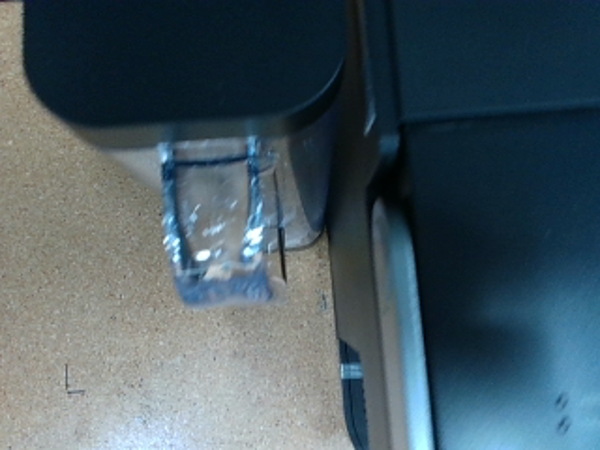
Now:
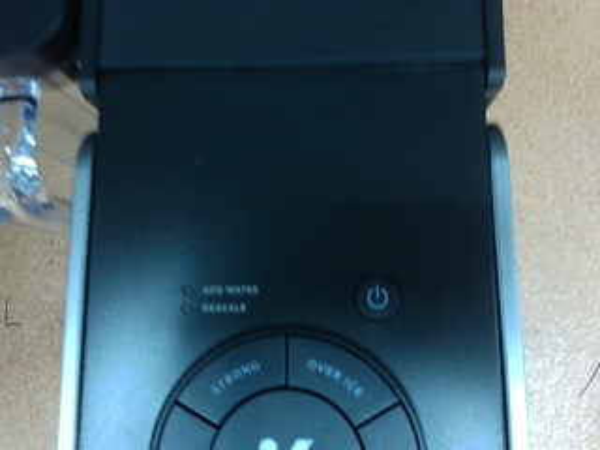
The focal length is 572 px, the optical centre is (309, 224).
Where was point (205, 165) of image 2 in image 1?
[557, 232]
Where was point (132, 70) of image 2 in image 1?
[443, 121]
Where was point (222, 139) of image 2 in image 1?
[571, 198]
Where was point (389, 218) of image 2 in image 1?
out of view
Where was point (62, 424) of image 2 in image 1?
out of view
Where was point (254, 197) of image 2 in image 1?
out of view
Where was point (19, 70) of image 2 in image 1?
[285, 128]
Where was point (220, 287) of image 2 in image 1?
out of view
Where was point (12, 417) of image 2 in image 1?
out of view
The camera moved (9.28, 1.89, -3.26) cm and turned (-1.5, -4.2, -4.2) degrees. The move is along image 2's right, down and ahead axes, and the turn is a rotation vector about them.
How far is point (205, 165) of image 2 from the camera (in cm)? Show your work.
In image 1: (557, 232)
Lens distortion: small
Corrected for the turn = (557, 232) rotated by (1.5, 4.2, 4.2) degrees = (608, 237)
Shift in x = 608 - 205 = 403 px
Pixels from centre = 608 - 309 = 299 px
Depth = (focal length × move right - pixels from centre × move ahead) / shift = (572 × 9.28 - 299 × (-3.26)) / 403 = (5308.16 - (-974.74)) / 403 = 6282.9 / 403 = 15.6 cm
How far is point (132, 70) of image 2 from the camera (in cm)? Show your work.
In image 1: (443, 121)
Lens distortion: small
Corrected for the turn = (443, 121) rotated by (1.5, 4.2, 4.2) degrees = (497, 115)
Shift in x = 497 - 132 = 365 px
Pixels from centre = 497 - 309 = 188 px
Depth = (focal length × move right - pixels from centre × move ahead) / shift = (572 × 9.28 - 188 × (-3.26)) / 365 = (5308.16 - (-612.88)) / 365 = 5921.04 / 365 = 16.2 cm
